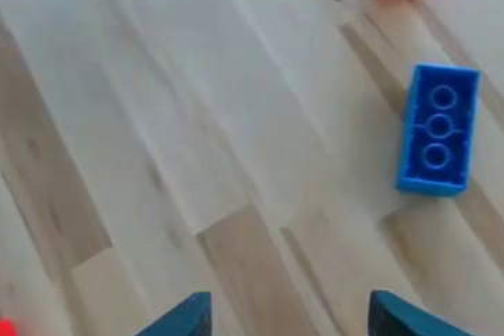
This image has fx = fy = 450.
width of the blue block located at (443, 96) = 1.4 inches
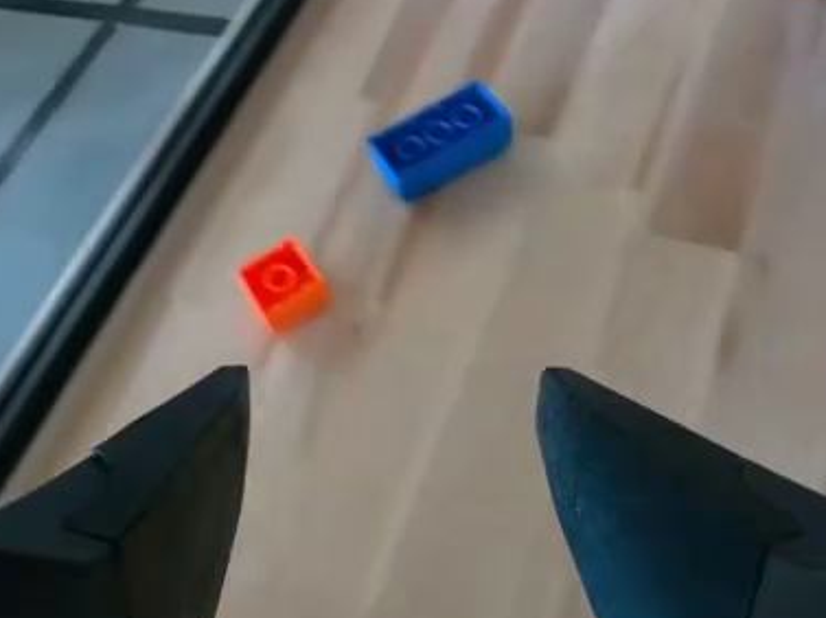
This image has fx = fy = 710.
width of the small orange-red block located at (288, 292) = 1.3 inches
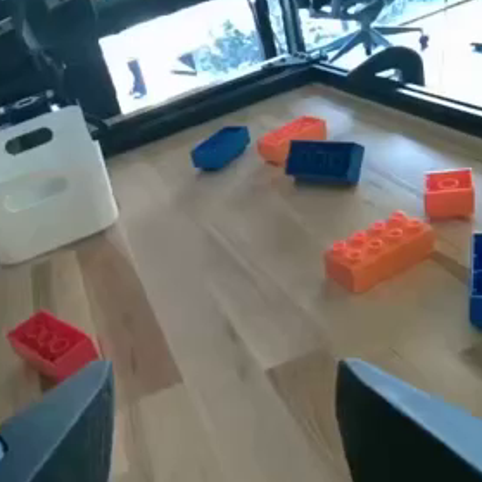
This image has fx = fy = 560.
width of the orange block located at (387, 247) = 1.4 inches
